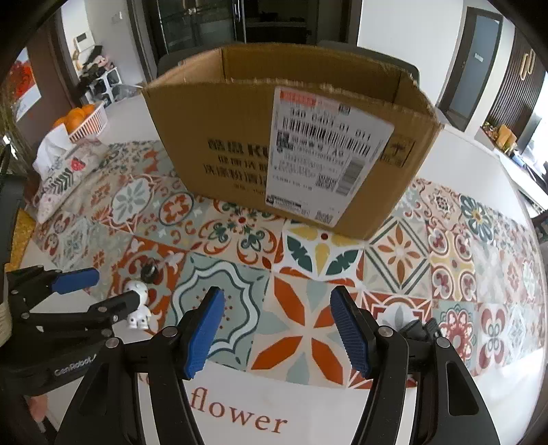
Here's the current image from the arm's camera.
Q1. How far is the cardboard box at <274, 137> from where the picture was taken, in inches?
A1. It's roughly 5.5 inches from the lens.

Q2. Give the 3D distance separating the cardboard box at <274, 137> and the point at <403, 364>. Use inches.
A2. Best guess: 5.9 inches.

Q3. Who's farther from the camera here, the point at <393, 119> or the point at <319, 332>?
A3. Looks like the point at <319, 332>.

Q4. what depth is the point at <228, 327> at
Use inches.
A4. 6.9 inches or so.

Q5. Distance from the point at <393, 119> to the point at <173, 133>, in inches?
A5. roughly 7.1 inches

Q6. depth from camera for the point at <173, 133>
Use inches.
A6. 6.5 inches, roughly.

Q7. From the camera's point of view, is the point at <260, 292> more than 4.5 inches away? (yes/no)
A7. yes

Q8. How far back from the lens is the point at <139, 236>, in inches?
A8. The camera is 8.8 inches from the point at <139, 236>.

